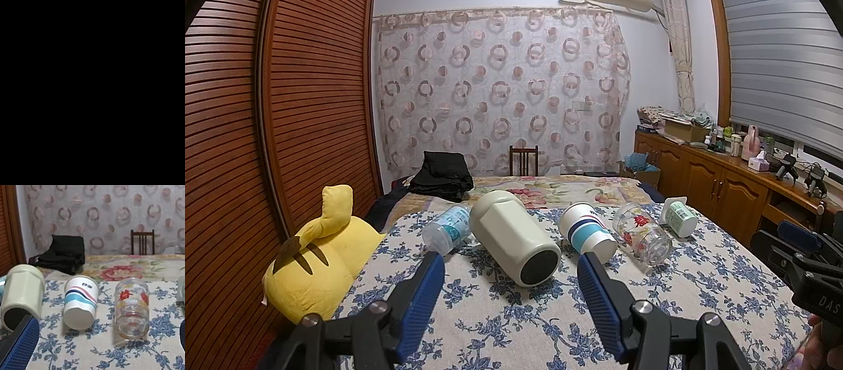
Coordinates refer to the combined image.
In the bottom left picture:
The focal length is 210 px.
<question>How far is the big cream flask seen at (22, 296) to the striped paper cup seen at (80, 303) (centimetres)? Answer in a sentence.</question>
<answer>The straight-line distance between the big cream flask seen at (22, 296) and the striped paper cup seen at (80, 303) is 9.8 centimetres.</answer>
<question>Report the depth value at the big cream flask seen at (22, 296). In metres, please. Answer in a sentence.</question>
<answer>Measured from the camera, the big cream flask seen at (22, 296) is 0.323 metres away.</answer>
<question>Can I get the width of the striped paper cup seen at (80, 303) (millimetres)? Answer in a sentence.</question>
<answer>A gripper closing on the striped paper cup seen at (80, 303) needs an opening of about 55 millimetres.</answer>
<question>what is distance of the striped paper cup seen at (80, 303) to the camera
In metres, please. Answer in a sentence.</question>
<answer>The estimated depth of the striped paper cup seen at (80, 303) from the camera is 0.331 metres.</answer>
